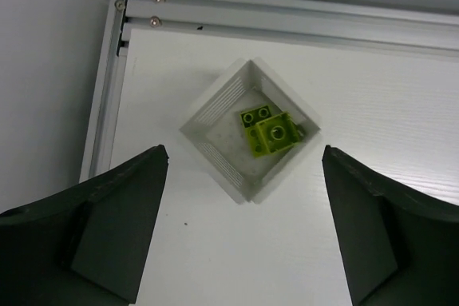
Width across the white basket @ 212,130, please.
85 millimetres
Where along the depth axis is the white basket @ 212,130, counting from the camera?
330 millimetres
